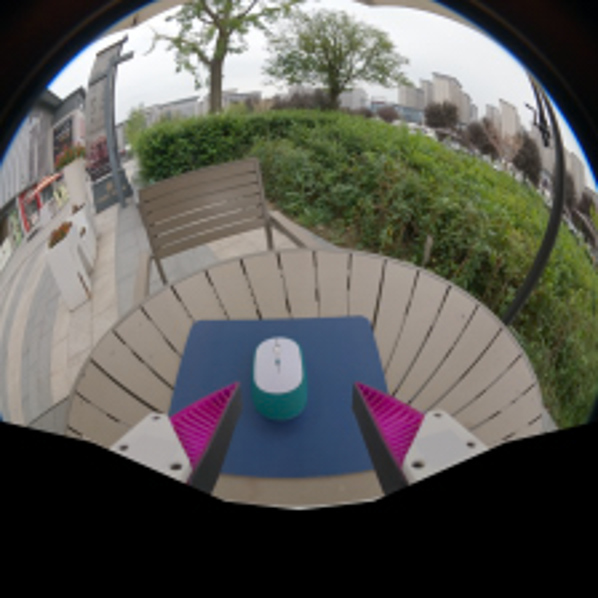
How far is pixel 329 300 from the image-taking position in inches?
14.10

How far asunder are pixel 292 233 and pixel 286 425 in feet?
2.195

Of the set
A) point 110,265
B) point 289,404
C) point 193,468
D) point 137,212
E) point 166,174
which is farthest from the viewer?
point 137,212

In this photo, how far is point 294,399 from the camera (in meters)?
0.218

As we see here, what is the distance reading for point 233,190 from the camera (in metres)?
0.776

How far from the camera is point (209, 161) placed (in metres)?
2.547

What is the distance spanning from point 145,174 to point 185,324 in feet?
10.518

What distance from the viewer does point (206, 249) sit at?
6.167 ft

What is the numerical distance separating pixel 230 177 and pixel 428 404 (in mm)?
882

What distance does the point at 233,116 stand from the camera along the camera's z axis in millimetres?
2310

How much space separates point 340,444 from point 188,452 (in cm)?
17.9

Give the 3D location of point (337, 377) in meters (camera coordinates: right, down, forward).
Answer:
(0.045, 0.093, 0.260)

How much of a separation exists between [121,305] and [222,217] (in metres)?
1.261

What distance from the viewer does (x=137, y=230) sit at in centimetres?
222.0

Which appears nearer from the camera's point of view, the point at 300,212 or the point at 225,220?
the point at 225,220

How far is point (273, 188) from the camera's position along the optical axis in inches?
85.32

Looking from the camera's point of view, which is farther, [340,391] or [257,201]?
[257,201]

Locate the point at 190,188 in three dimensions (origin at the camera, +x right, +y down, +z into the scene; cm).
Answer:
(-38.7, -39.3, 70.4)

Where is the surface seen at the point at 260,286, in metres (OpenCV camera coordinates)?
(-0.064, -0.018, 0.381)

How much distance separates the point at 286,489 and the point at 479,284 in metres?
1.474

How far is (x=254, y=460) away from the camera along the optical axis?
19.0 cm

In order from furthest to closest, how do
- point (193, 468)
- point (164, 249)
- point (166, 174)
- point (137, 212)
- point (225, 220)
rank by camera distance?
point (137, 212), point (166, 174), point (225, 220), point (164, 249), point (193, 468)

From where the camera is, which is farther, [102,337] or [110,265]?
[110,265]
